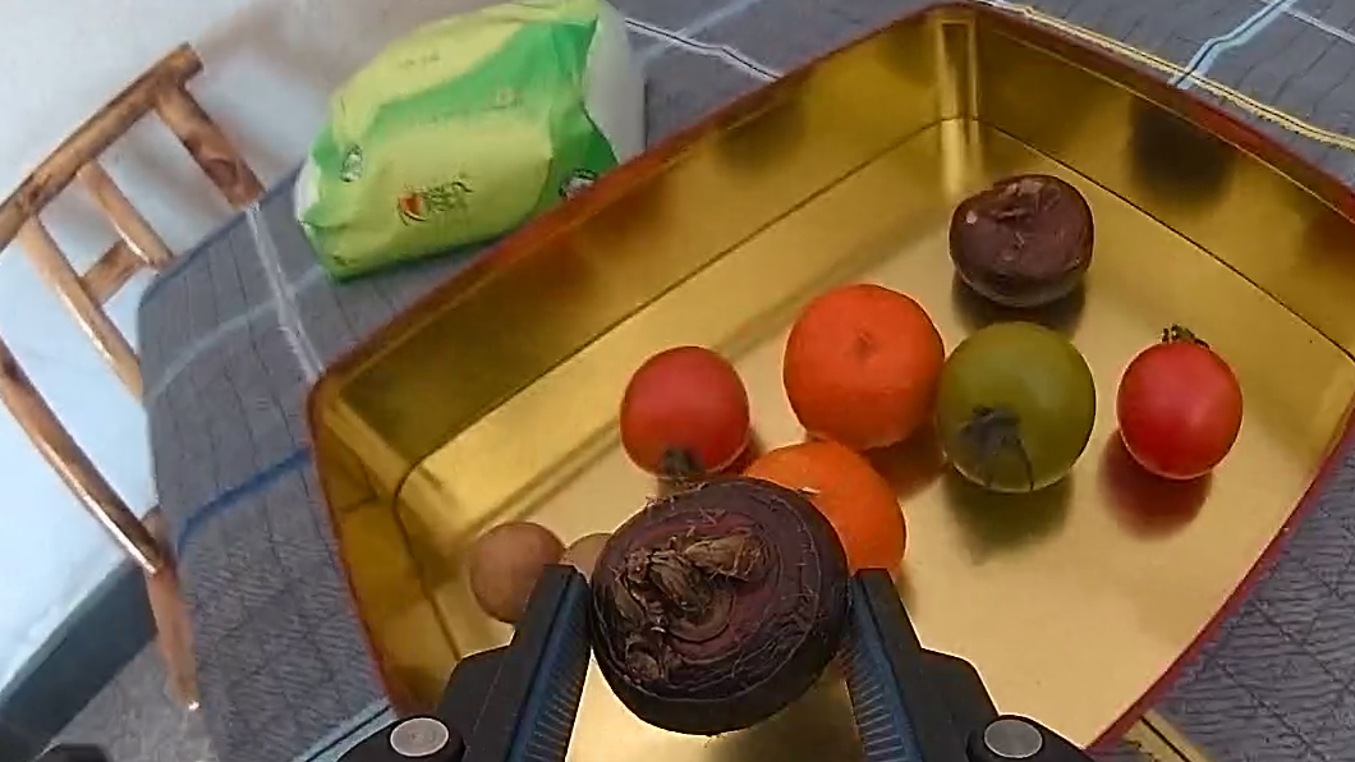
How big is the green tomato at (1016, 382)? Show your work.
Actual span ~ 3.7 cm
Edge pixels: (1016, 321), (1016, 494)
Span in pixels = 494 - 321 = 173 px
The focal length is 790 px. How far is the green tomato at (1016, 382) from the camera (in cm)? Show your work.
Depth = focal length * actual span / span in pixels = 790 * 3.7 / 173 = 16.9 cm
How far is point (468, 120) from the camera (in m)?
0.256
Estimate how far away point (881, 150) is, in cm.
25.4
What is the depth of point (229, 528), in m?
0.229
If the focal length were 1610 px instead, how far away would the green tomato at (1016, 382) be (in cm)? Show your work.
Depth = focal length * actual span / span in pixels = 1610 * 3.7 / 173 = 34.4 cm
